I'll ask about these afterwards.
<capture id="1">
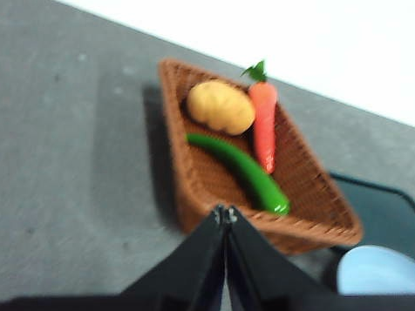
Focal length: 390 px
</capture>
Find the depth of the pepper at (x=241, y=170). approx. 43.9 centimetres
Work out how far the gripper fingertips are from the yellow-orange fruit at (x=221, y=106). approx. 37.0 centimetres
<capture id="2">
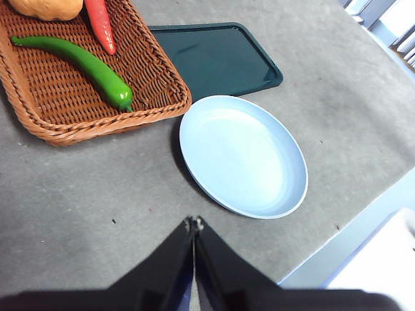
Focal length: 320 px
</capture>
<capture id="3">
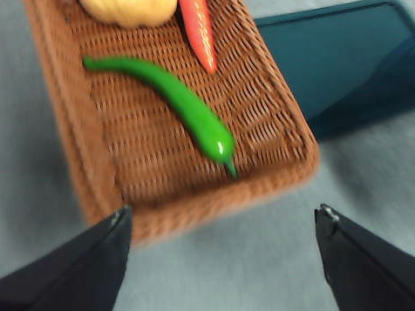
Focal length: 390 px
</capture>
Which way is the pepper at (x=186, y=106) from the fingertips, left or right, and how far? 3.4 centimetres to the left
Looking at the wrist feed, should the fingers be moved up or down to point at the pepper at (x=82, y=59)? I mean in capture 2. up
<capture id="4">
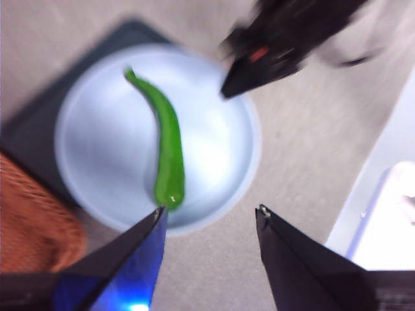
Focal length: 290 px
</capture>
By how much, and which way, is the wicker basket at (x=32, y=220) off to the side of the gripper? 20.2 centimetres to the left
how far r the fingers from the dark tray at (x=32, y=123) approx. 35.2 centimetres
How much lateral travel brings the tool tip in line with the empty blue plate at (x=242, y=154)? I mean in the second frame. 7.0 centimetres to the right
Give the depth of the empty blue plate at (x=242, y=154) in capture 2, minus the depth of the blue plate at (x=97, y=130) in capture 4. 10.5 centimetres
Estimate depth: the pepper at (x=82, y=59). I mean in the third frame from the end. approx. 39.2 centimetres
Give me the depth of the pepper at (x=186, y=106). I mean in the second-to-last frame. approx. 34.9 centimetres
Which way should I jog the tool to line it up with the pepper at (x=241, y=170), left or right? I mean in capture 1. right
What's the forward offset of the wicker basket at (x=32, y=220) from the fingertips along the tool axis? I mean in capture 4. approx. 17.2 centimetres
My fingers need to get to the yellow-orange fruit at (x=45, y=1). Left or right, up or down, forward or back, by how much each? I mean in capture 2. 18.4 centimetres to the left / 11.7 centimetres up / 33.0 centimetres forward
